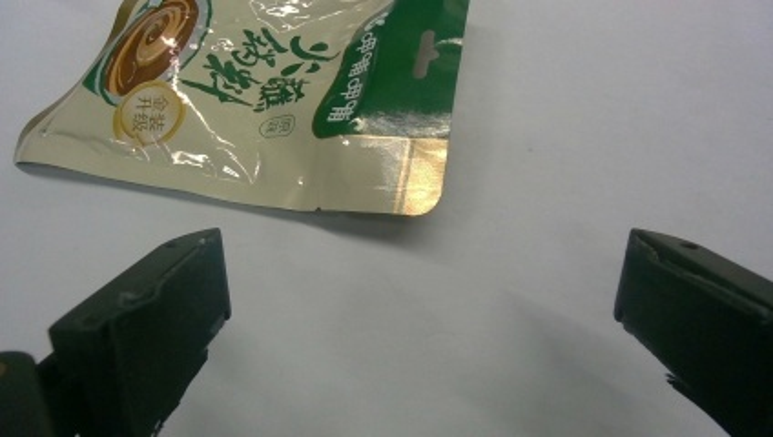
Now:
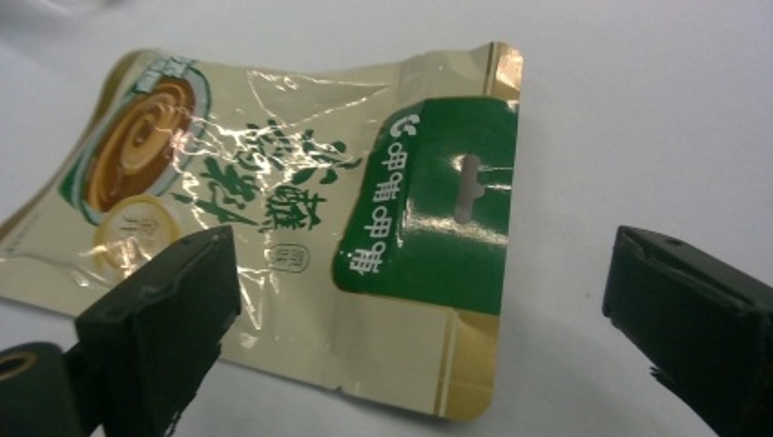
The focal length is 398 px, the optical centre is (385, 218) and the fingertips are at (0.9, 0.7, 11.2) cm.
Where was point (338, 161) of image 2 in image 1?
[321, 56]
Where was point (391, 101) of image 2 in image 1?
[366, 11]
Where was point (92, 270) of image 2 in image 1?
[112, 140]
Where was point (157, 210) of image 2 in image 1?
[167, 91]
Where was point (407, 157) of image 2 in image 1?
[376, 41]
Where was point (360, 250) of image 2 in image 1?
[336, 108]
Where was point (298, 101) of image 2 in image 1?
[287, 12]
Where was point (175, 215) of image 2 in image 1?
[183, 95]
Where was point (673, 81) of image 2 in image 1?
out of view
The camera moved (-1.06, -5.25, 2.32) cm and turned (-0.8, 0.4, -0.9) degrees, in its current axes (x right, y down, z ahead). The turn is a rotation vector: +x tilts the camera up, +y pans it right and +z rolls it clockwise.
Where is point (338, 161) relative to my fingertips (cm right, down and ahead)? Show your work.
In image 1: (321, 56)
Lens distortion: small
With the camera's turn undone = (321, 56) rotated by (0.8, -0.4, 0.9) degrees = (320, 48)
Shift in y = 48 − 161 = -113 px
Pixels from centre = 48 − 218 = -170 px
Depth = (focal length × move down − pixels from centre × move ahead) / shift = (398 × (-5.25) − (-170) × 2.32) / (-113) = (-2089.5 − (-394.4)) / (-113) = -1695.1 / (-113) = 15.0 cm
Right of the camera = (x − centre x) × depth / focal length = (338 − 385) × 15.0 / 398 = -1.8 cm
Down from the camera = (y − centre y) × depth / focal length = (161 − 218) × 15.0 / 398 = -2.1 cm
From the fingertips = (right, down, depth) − fingertips = (-1.8, -2.1, 15.0) − (0.9, 0.7, 11.2) = (-2.7, -2.8, 3.8) cm
If I closed now, would that point be between the fingertips? no
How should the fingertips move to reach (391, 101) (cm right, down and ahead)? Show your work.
In image 1: (366, 11)
Lens distortion: small
With the camera's turn undone = (366, 11) rotated by (0.8, -0.4, 0.9) degrees = (366, 4)
Shift in y = 4 − 101 = -97 px
Pixels from centre = 4 − 218 = -214 px
Depth = (focal length × move down − pixels from centre × move ahead) / shift = (398 × (-5.25) − (-214) × 2.32) / (-97) = (-2089.5 − (-496.48)) / (-97) = -1593.02 / (-97) = 16.4 cm
Right of the camera = (x − centre x) × depth / focal length = (391 − 385) × 16.4 / 398 = 0.2 cm
Down from the camera = (y − centre y) × depth / focal length = (101 − 218) × 16.4 / 398 = -4.8 cm
From the fingertips = (right, down, depth) − fingertips = (0.2, -4.8, 16.4) − (0.9, 0.7, 11.2) = (-0.7, -5.5, 5.2) cm
If I closed now, would that point be between the fingertips? no
